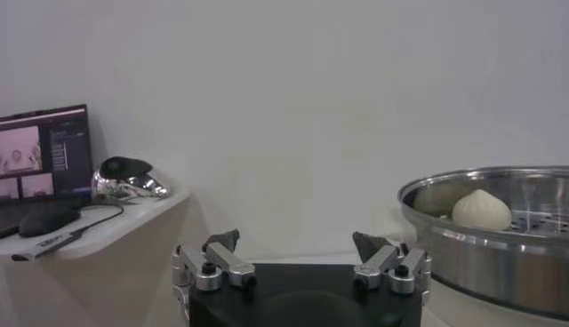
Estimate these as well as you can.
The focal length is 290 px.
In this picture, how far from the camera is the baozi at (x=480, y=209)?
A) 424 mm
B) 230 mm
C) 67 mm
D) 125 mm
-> A
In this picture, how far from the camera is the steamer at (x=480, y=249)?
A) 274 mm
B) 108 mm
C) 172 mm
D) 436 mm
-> A
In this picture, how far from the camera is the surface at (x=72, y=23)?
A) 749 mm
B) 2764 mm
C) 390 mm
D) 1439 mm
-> A
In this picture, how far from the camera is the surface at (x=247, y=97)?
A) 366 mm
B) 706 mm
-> B
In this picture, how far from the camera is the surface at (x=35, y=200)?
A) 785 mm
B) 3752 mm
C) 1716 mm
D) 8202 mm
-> A
